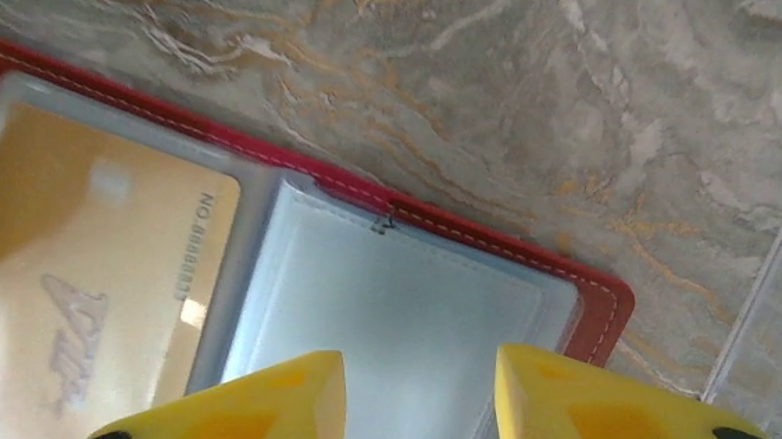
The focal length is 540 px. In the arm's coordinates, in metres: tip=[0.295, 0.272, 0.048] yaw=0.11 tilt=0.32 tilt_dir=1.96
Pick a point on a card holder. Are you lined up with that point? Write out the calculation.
Card holder: at (336, 261)
Where the gripper would land: (427, 328)
Offset right in the image ≈ -0.018 m
Offset up in the image ≈ 0.014 m
Image right, in the arm's axes = (cos(yaw), sin(yaw)) = (cos(0.11), sin(0.11)) = (0.994, 0.110)
Image up, in the arm's axes = (-sin(yaw), cos(yaw)) = (-0.110, 0.994)
Move = offset right · image right + offset up · image up = -0.018 · (0.994, 0.110) + 0.014 · (-0.110, 0.994) = (-0.019, 0.012) m
Goal = tip + move = (0.295, 0.272) + (-0.019, 0.012) = (0.276, 0.284) m
Length of the move = √((-0.019)² + 0.012²) = 0.022 m
Lined up (within 0.02 m)? 0.022 ≥ 0.02, so no
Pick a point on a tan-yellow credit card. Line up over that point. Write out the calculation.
Tan-yellow credit card: at (99, 231)
Where the gripper would land: (427, 328)
Offset right in the image ≈ -0.069 m
Offset up in the image ≈ 0.021 m
Image right, in the arm's axes = (cos(yaw), sin(yaw)) = (cos(0.11), sin(0.11)) = (0.994, 0.110)
Image up, in the arm's axes = (-sin(yaw), cos(yaw)) = (-0.110, 0.994)
Move = offset right · image right + offset up · image up = -0.069 · (0.994, 0.110) + 0.021 · (-0.110, 0.994) = (-0.071, 0.013) m
Goal = tip + move = (0.295, 0.272) + (-0.071, 0.013) = (0.224, 0.285) m
Length of the move = √((-0.071)² + 0.013²) = 0.072 m
Lined up already (within 0.02 m)? 0.072 ≥ 0.02, so no
